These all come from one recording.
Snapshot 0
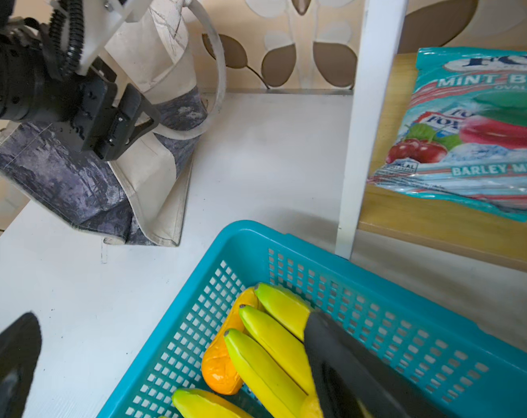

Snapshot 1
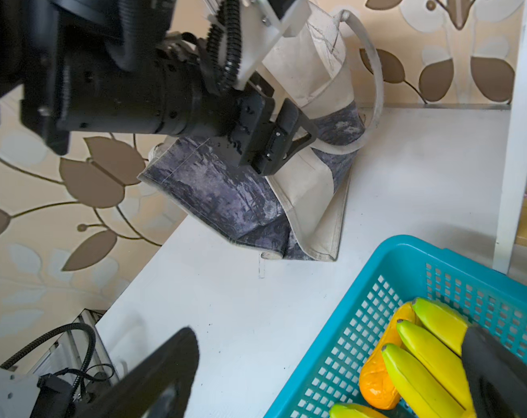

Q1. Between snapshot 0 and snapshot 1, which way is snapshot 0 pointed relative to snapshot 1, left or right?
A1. right

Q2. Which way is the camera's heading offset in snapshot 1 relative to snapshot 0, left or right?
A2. left

